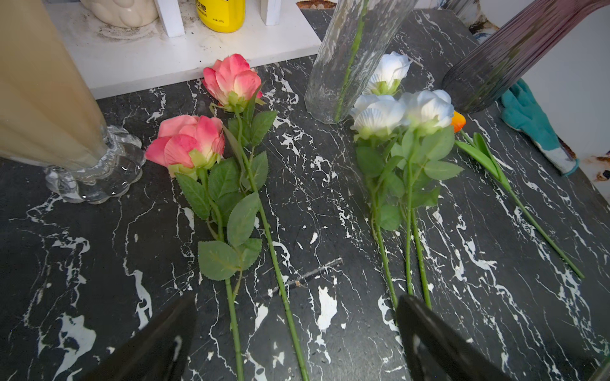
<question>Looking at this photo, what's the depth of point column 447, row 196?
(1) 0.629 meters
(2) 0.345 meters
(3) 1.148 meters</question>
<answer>2</answer>
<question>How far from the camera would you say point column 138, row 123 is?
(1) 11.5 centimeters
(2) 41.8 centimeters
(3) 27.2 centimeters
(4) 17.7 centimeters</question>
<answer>3</answer>
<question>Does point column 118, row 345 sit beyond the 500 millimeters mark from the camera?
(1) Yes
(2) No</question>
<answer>2</answer>
